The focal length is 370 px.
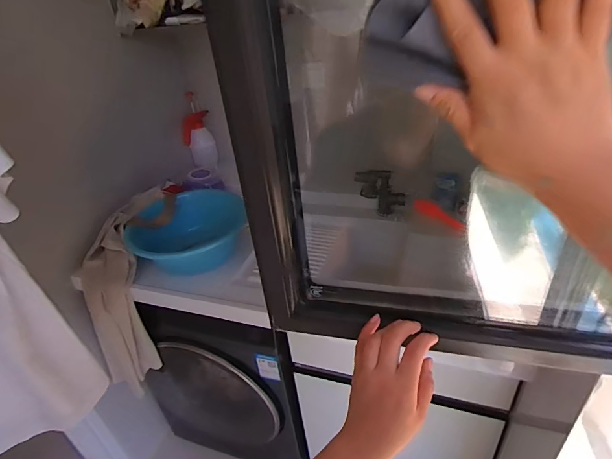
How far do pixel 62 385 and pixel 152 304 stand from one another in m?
0.469

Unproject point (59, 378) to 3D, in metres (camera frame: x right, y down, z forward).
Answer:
(-0.356, 0.215, 0.539)

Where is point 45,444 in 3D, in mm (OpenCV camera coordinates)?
(-926, 763, 1324)

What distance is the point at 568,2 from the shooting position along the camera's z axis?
0.722ft

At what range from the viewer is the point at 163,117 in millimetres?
1292

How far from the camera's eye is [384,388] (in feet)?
1.182

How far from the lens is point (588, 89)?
0.225m

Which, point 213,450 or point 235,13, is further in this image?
point 213,450

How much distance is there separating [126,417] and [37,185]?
736mm

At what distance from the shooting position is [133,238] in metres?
0.998

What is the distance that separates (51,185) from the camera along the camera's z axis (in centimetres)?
108.2

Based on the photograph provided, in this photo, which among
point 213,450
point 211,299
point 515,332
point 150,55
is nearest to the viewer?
point 515,332

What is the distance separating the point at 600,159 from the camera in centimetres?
21.7

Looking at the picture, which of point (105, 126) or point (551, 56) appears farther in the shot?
point (105, 126)

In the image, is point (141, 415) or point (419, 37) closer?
point (419, 37)

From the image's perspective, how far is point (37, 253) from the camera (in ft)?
3.701

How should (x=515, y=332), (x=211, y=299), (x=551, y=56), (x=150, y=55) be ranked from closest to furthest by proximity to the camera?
(x=551, y=56), (x=515, y=332), (x=211, y=299), (x=150, y=55)

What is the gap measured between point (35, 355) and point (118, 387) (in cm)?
67.0

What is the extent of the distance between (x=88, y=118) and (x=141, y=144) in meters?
0.185

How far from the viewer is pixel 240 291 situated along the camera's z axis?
3.361 ft

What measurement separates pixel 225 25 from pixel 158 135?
44.23 inches

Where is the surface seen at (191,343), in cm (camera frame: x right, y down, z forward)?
(-33.7, 33.7, 109.8)
